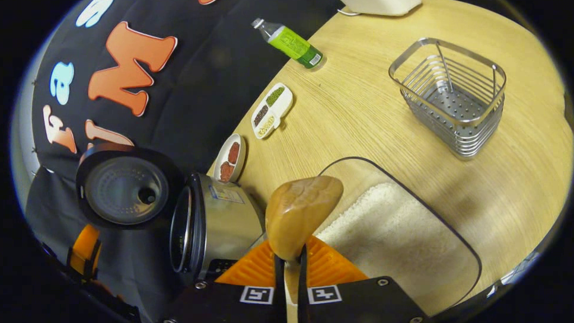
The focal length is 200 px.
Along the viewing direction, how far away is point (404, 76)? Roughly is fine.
23 cm
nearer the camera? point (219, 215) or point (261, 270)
point (261, 270)
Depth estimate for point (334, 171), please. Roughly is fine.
28 cm
